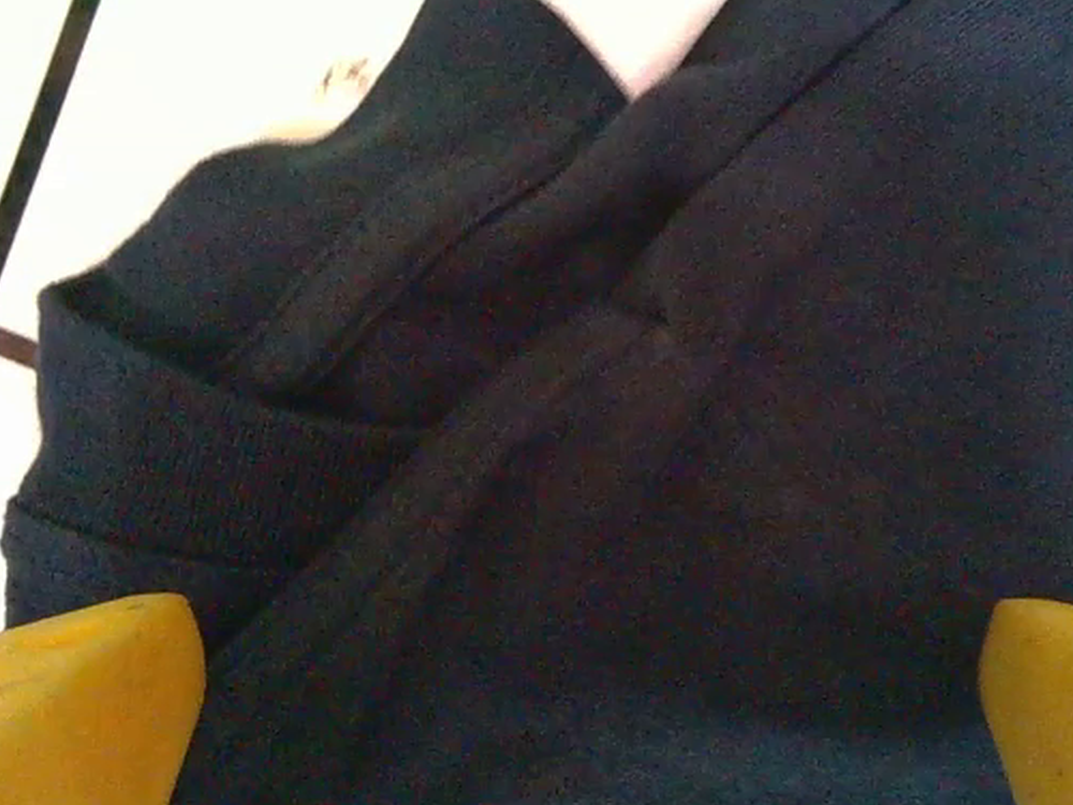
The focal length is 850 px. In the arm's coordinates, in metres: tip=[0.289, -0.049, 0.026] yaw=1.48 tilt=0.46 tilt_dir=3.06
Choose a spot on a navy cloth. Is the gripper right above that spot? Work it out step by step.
Navy cloth: pixel (593, 460)
Spot straight below the gripper: (589, 594)
Offset right in the image ≈ 0.000 m
Offset up in the image ≈ 0.017 m
Image right, in the arm's axes = (cos(yaw), sin(yaw)) = (cos(1.48), sin(1.48)) = (0.091, 0.996)
Image up, in the arm's axes = (-sin(yaw), cos(yaw)) = (-0.996, 0.091)
Move = offset right × image right + offset up × image up = 0.000 × (0.091, 0.996) + 0.017 × (-0.996, 0.091) = (-0.017, 0.002) m
Target = tip + move = (0.289, -0.049) + (-0.017, 0.002) = (0.272, -0.047) m
Distance to move = √((-0.017)² + 0.002²) = 0.017 m
Lined up (within 0.02 m)? 0.017 < 0.02, so yes
